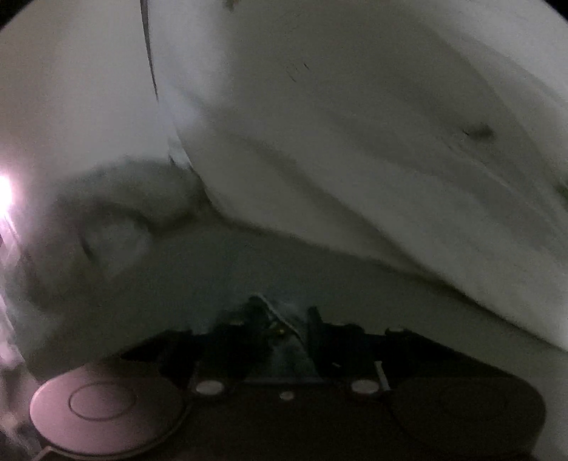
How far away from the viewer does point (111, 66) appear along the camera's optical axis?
12.17 inches

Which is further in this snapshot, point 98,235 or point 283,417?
point 98,235

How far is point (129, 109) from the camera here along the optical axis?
1.193ft

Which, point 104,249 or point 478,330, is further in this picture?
point 104,249

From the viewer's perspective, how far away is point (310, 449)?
0.134 feet

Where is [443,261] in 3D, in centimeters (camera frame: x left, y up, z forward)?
(-12.4, -1.5, 18.8)

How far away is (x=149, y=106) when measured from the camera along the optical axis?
36.9 cm

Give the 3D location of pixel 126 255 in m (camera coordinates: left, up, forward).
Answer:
(0.188, -0.015, 0.261)

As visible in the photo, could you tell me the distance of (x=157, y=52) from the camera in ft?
0.948

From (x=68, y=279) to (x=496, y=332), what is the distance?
0.405 metres

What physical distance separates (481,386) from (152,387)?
0.284 feet

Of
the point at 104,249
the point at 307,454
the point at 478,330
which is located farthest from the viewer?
the point at 104,249

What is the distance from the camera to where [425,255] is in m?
0.195

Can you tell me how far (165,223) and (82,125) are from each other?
0.913 ft

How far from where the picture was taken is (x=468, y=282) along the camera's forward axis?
0.177 metres

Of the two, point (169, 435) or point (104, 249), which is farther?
point (104, 249)

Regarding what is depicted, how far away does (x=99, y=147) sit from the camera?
36.1 cm

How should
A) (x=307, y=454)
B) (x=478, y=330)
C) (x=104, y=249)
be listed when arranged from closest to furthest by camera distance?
1. (x=307, y=454)
2. (x=478, y=330)
3. (x=104, y=249)

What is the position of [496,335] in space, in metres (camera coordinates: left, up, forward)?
(-0.177, -0.079, 0.165)

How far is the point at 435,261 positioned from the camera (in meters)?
0.191

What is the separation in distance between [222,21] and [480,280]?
0.370m

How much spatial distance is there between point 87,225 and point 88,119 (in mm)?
247

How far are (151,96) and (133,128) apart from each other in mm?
66
